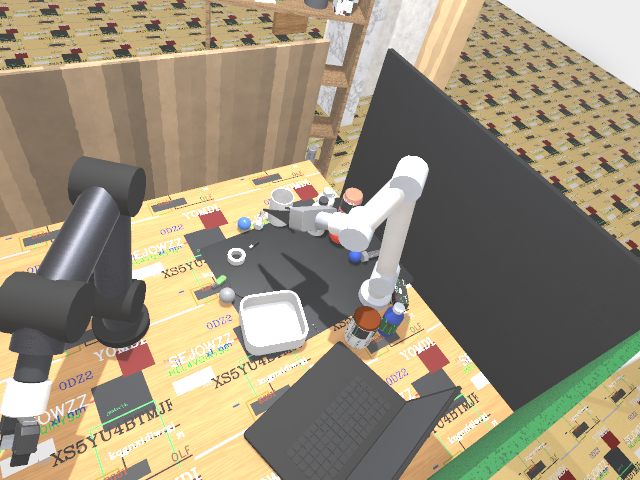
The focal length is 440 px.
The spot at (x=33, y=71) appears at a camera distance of 39 inches.
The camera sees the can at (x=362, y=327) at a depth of 44 inches.
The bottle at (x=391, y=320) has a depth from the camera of 46 inches.
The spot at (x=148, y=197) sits 56 inches from the camera.
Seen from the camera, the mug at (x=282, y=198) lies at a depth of 56 inches.
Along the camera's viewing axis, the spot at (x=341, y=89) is 87 inches out.
